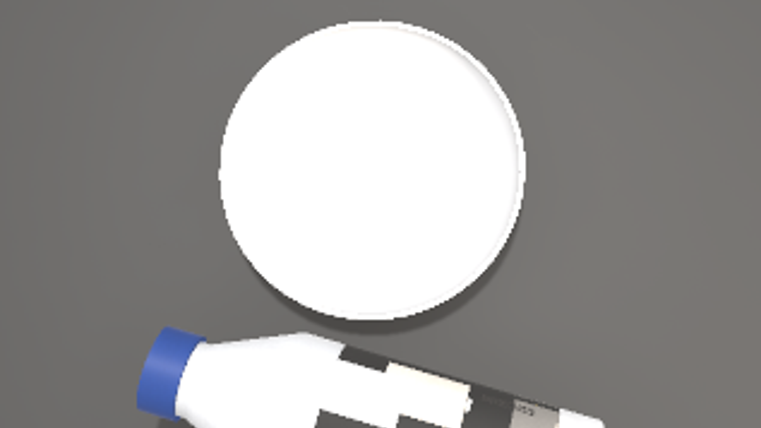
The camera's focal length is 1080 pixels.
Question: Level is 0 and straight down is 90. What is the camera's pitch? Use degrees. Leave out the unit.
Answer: 80

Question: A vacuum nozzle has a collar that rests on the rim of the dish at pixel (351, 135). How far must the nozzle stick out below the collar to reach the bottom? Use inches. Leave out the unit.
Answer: 0.6

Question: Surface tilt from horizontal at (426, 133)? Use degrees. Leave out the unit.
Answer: 0

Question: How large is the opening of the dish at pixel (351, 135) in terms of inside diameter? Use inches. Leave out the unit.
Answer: 4.3

